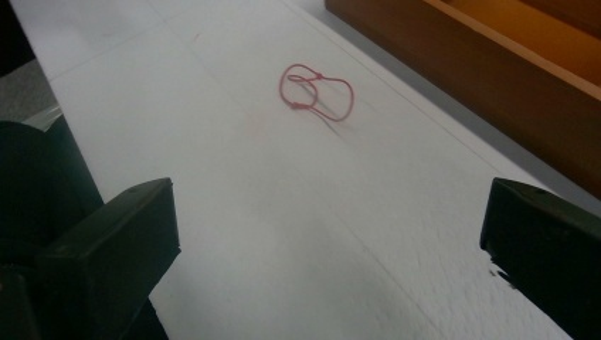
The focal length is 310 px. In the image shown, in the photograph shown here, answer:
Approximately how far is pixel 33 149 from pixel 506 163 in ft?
1.03

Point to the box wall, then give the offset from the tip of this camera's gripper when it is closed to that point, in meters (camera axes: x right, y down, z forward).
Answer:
(489, 91), offset (0.105, -0.054, 0.071)

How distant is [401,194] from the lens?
182 millimetres

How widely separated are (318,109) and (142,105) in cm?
13.2

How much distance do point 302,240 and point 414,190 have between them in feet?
0.24

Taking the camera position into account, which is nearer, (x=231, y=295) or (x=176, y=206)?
(x=231, y=295)

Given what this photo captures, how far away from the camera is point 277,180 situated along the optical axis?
7.59 inches

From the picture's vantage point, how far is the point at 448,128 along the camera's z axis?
20.0 cm

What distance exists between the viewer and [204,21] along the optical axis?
10.57 inches

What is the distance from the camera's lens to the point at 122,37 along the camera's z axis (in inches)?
10.53

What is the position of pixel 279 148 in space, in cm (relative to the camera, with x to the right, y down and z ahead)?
(-1.3, -1.4, 20.3)

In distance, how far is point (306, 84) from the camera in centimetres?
22.7

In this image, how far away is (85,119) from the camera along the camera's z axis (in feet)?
0.75

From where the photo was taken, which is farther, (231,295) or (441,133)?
(441,133)

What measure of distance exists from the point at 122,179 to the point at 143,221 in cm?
15.3

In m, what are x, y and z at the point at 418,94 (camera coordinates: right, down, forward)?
(0.083, -0.053, 0.214)

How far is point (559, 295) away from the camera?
6.9cm

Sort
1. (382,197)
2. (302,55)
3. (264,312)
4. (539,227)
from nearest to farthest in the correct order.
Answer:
1. (539,227)
2. (264,312)
3. (382,197)
4. (302,55)
